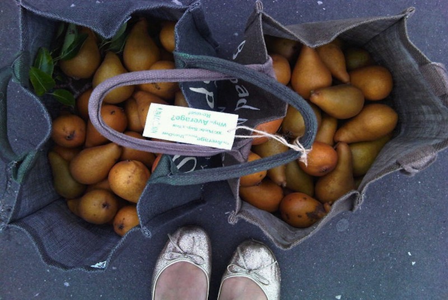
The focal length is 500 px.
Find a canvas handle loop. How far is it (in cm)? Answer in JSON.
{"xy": [192, 75], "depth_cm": 67.1}
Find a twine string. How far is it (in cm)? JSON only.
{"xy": [278, 139], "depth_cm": 65.5}
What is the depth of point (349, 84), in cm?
83.1
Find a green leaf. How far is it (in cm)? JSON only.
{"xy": [69, 37], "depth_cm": 76.4}
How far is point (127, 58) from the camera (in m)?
0.815
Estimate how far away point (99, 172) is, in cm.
82.3
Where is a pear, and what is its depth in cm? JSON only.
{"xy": [368, 124], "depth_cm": 82.5}
